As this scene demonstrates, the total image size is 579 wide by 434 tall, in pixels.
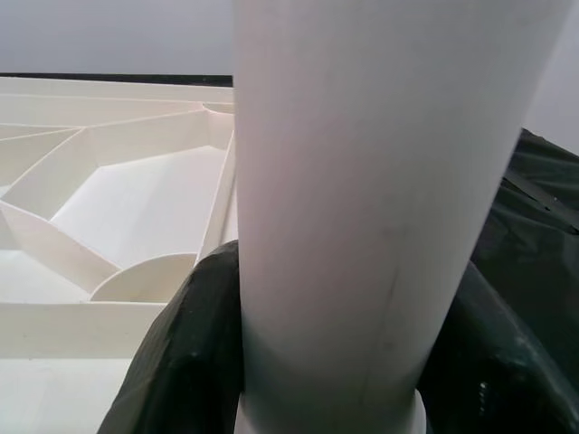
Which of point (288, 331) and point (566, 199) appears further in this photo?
point (566, 199)

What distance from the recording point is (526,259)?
22.0 cm

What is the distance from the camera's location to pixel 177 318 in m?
0.057

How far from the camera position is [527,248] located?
0.755 ft

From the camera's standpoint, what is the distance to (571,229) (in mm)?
254

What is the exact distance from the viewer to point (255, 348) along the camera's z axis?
0.204 ft

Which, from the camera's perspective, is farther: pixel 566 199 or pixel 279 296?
pixel 566 199

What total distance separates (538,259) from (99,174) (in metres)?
0.296

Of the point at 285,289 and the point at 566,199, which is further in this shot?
the point at 566,199

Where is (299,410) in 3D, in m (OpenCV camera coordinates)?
(0.002, 0.034, 0.063)

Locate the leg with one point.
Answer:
[361, 181]

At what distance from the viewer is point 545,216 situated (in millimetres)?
267

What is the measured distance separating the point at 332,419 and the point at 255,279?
0.095ft

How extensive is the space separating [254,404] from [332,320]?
2.8 centimetres

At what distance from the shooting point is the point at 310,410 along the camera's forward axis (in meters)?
0.063

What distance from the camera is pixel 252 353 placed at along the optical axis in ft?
0.207

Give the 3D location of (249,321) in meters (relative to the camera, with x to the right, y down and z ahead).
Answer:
(-0.007, 0.018, 0.062)

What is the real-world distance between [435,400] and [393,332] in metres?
0.018
